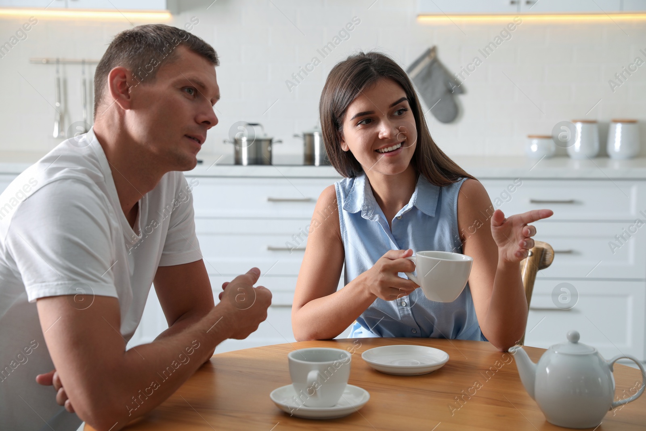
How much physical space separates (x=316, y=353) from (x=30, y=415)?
58cm

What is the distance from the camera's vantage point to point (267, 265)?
2.70m

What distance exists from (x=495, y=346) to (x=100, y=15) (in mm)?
2967

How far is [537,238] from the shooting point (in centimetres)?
269

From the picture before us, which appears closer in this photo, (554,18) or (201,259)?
(201,259)

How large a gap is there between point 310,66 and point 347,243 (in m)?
2.06

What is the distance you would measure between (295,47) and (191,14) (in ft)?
2.04

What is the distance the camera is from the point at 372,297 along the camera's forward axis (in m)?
1.19

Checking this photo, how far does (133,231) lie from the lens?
3.61 feet

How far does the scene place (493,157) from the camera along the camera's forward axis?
3.23m

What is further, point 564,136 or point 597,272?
point 564,136

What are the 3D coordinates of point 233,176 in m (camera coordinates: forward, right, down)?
(2.65, -0.41, -0.18)

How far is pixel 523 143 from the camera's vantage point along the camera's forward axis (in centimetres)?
327

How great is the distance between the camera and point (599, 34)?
3.16 meters

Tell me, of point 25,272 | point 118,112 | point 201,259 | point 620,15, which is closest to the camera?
point 25,272

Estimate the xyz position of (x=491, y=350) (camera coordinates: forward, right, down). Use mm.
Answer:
(1127, 334, 268)

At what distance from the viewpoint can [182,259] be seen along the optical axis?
4.15 ft

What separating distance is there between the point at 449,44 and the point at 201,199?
1667 mm

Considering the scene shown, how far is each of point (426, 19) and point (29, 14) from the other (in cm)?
228

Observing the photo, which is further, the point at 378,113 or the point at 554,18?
the point at 554,18

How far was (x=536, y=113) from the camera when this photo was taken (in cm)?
325

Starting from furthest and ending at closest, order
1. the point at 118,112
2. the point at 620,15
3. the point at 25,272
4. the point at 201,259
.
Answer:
the point at 620,15 > the point at 201,259 > the point at 118,112 > the point at 25,272

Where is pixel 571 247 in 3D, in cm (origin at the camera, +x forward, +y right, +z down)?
(263, 115, 15)
